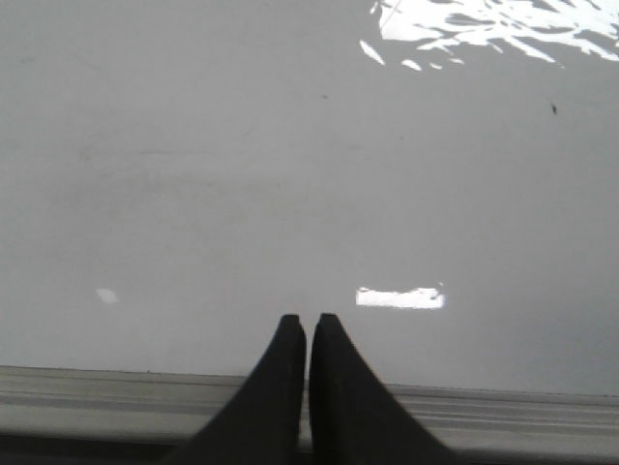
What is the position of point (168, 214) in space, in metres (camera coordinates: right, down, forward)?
(-0.049, 0.001, 0.166)

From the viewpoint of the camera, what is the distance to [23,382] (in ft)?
0.512

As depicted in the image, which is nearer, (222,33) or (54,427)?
(54,427)

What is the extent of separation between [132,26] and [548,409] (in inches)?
7.59

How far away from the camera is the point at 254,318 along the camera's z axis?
6.23 inches

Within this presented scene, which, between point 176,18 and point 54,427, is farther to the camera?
point 176,18

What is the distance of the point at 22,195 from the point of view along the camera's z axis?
0.549 ft

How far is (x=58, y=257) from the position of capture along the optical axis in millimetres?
165

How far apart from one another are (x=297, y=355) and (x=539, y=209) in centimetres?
11.2

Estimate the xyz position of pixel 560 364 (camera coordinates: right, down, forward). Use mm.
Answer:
(82, 50, 158)

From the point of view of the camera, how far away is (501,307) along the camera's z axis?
160mm

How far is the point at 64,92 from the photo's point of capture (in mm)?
171

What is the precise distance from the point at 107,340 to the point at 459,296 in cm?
11.7

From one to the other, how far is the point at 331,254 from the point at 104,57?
0.352ft

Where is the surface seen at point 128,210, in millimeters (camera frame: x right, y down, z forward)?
(-63, -1, 167)

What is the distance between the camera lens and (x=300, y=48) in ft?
0.567

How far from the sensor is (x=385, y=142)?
168 millimetres

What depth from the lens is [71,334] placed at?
0.515 ft

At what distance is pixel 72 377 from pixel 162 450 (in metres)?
0.038

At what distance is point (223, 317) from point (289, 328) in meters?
0.061
